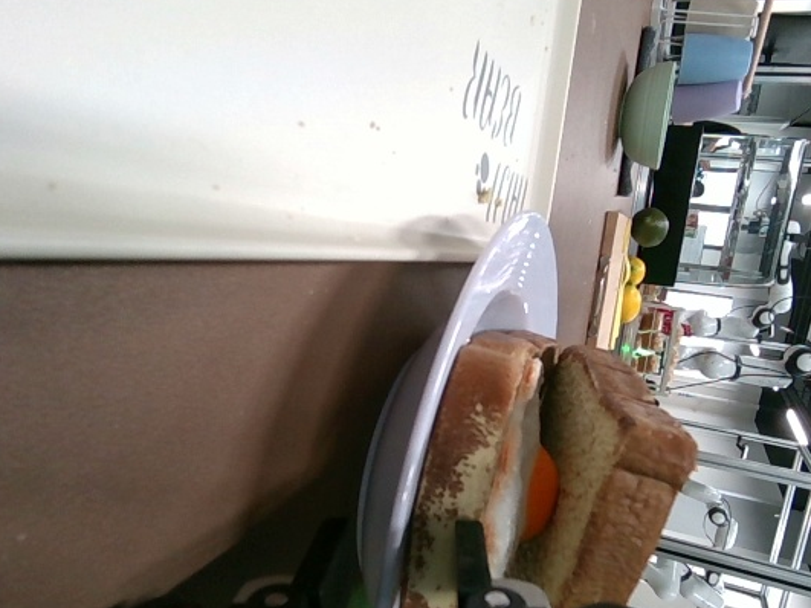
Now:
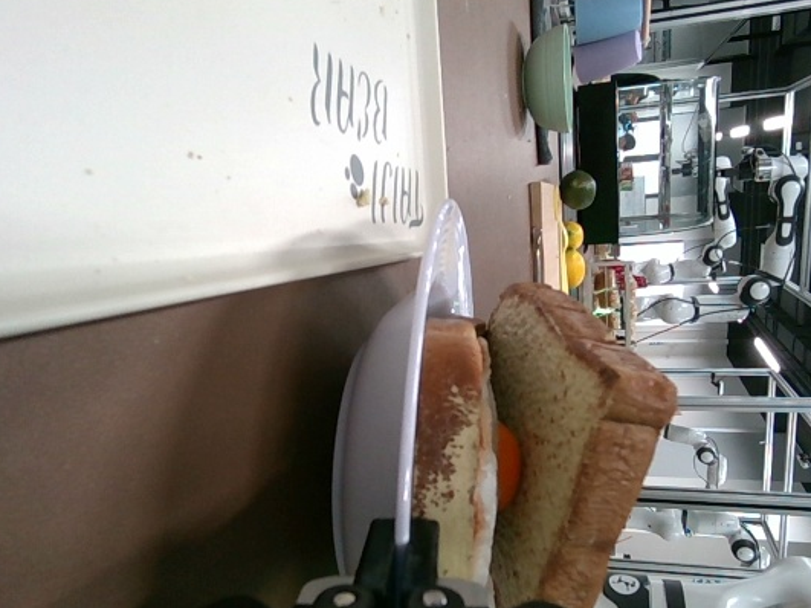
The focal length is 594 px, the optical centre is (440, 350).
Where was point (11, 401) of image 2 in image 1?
[208, 319]
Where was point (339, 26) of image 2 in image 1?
[498, 29]
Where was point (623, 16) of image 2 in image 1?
[730, 63]
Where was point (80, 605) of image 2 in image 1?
[215, 520]
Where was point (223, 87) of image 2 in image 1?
[406, 68]
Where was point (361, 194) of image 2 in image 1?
[483, 192]
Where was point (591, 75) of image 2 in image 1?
[683, 117]
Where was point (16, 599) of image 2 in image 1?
[176, 501]
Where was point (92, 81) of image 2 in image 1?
[320, 42]
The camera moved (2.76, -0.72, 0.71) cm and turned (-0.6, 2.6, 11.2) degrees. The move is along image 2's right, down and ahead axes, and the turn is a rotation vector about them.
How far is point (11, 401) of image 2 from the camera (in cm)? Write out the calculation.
In image 1: (208, 319)
Lens distortion: small
Without the rotation = (208, 319) rotated by (0.6, -2.6, -11.2) degrees = (174, 361)
Disparity in x = 174 - 11 = 163 px
Pixels from centre = 174 - 440 = -266 px
Depth = (focal length * move right - pixels from centre * move ahead) / disparity = (594 * 2.76 - (-266) * 0.71) / 163 = (1639.44 - (-188.86)) / 163 = 1828.3 / 163 = 11.2 cm
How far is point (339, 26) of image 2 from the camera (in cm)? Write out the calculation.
In image 1: (498, 29)
Lens distortion: small
Without the rotation = (498, 29) rotated by (0.6, -2.6, -11.2) degrees = (407, 19)
Disparity in x = 407 - 339 = 68 px
Pixels from centre = 407 - 440 = -33 px
Depth = (focal length * move right - pixels from centre * move ahead) / disparity = (594 * 2.76 - (-33) * 0.71) / 68 = (1639.44 - (-23.43)) / 68 = 1662.87 / 68 = 24.5 cm
